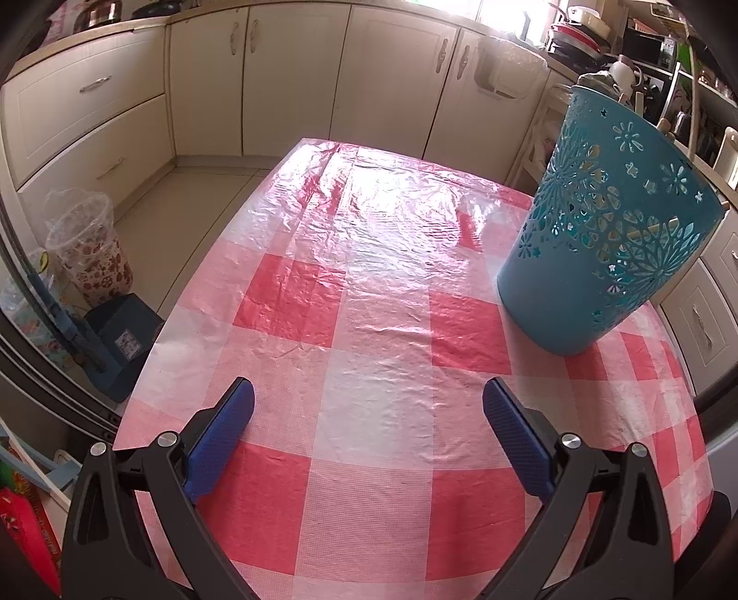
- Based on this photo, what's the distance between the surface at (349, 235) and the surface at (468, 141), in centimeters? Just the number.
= 99
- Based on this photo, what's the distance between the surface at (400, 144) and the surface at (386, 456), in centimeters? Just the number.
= 109
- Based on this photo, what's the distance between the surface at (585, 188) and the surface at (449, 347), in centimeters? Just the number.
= 12
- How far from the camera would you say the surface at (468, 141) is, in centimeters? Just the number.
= 92
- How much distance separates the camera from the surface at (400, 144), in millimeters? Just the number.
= 969
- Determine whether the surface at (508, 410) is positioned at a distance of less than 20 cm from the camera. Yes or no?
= Yes
